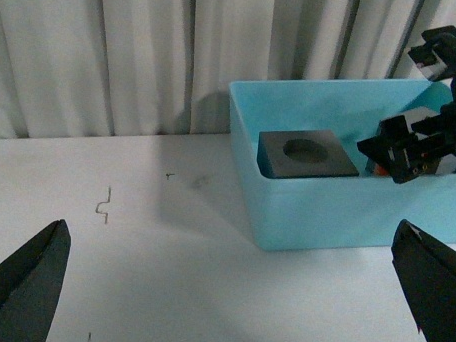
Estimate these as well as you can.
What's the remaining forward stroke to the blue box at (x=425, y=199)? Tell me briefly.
Around 23.2 cm to go.
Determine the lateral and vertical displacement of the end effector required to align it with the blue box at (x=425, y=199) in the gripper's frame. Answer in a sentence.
Move the gripper 22.7 cm right and 17.6 cm down.
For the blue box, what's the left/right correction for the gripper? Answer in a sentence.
It comes to 22.7 cm right.
